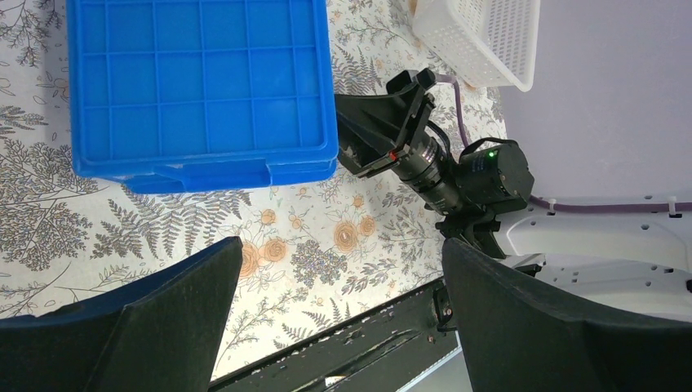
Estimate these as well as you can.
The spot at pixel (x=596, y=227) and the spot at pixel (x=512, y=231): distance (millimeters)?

Measured in 3D, the distance from the spot at pixel (x=596, y=227) to the spot at pixel (x=512, y=231) is 76 millimeters.

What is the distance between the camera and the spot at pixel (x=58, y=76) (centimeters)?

The spot at pixel (x=58, y=76) appears at a camera distance of 30 centimeters.

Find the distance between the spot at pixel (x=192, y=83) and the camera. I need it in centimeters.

Along the camera's viewing axis, the spot at pixel (x=192, y=83) is 27 centimeters out.

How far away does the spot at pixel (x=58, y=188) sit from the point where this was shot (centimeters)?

From the lens, the spot at pixel (x=58, y=188) is about 30 centimeters away.

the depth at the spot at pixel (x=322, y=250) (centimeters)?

Along the camera's viewing axis, the spot at pixel (x=322, y=250) is 45 centimeters out.

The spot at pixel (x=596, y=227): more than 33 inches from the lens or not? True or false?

False

